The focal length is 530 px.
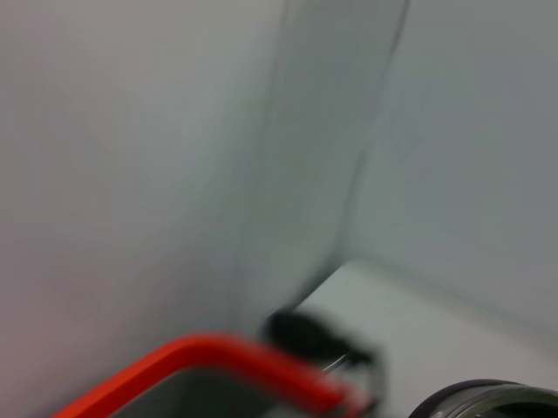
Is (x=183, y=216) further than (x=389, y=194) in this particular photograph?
No

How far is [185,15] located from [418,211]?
57.1cm

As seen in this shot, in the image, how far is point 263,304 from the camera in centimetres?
68.4

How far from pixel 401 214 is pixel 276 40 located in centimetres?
44.1

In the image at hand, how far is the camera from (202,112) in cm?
40.7

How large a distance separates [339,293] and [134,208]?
575mm

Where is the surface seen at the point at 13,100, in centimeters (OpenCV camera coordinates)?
(-12.5, -5.4, 25.7)

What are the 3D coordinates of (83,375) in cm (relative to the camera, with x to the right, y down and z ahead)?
(-14.0, 12.0, 39.4)

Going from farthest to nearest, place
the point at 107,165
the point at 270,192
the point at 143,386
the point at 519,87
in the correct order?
1. the point at 519,87
2. the point at 270,192
3. the point at 143,386
4. the point at 107,165

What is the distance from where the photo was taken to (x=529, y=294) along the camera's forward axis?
780 millimetres

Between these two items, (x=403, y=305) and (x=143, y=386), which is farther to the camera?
(x=403, y=305)

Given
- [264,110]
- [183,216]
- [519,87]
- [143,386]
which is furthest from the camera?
[519,87]

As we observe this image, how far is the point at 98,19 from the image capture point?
280 millimetres

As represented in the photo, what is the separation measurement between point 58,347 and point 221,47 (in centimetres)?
24.1

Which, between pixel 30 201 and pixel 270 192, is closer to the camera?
pixel 30 201

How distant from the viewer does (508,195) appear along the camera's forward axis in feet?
2.48

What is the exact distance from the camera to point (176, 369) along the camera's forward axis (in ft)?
1.32

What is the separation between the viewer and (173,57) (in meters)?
0.35

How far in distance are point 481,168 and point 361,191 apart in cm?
18.3

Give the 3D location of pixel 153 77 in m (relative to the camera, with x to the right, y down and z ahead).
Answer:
(-0.077, -0.086, 0.338)

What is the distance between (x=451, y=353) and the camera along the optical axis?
2.629 ft

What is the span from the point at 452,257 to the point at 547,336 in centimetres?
17.1

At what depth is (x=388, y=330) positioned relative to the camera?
0.82 metres
